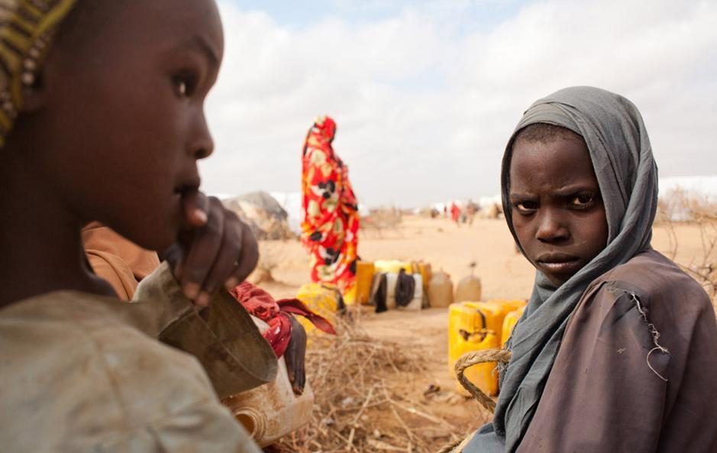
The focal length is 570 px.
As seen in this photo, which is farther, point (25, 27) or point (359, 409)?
point (359, 409)

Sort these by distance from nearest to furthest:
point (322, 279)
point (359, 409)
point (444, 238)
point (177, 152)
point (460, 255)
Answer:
point (177, 152), point (359, 409), point (322, 279), point (460, 255), point (444, 238)

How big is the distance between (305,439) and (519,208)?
80.1 inches

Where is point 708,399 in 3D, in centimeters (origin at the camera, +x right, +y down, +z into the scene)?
(85, 42, 137)

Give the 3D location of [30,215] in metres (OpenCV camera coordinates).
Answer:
(-0.39, -0.01, 0.68)

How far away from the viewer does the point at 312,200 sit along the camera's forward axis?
7.04m

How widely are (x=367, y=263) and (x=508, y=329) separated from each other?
3.48 metres

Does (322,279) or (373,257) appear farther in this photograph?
(373,257)

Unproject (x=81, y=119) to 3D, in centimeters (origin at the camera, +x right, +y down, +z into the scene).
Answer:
(-30, -12, 62)

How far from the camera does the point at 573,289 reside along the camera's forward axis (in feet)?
5.30

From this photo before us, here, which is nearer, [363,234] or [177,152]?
[177,152]

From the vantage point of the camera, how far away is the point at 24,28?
0.55 m

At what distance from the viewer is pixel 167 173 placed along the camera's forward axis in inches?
26.3

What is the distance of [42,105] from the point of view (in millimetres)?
610

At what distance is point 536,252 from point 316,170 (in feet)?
17.7

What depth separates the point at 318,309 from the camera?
5359 mm

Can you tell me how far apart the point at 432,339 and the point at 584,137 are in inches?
176

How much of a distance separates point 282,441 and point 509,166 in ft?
5.81

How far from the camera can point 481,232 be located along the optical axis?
2267 centimetres

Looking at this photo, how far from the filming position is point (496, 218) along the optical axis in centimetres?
3731

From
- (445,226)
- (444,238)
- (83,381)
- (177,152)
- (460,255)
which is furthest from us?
(445,226)

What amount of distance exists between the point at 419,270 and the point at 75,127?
7.23m

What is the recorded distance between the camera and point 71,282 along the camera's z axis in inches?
29.2
